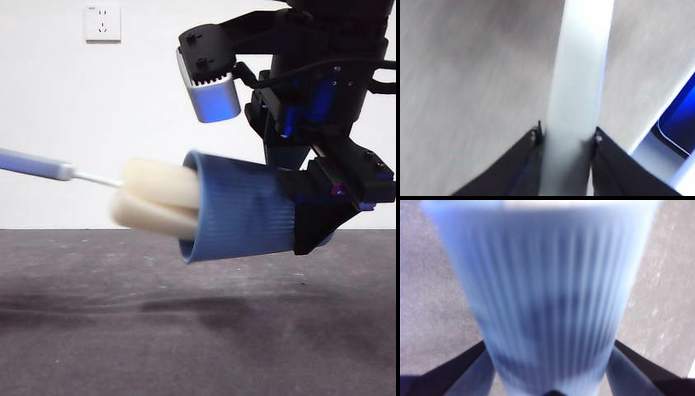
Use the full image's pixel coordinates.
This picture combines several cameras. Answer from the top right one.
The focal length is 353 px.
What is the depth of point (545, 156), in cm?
11.7
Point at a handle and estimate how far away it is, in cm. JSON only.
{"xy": [587, 20], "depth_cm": 11.6}
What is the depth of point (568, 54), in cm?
11.6
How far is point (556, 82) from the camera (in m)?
0.12
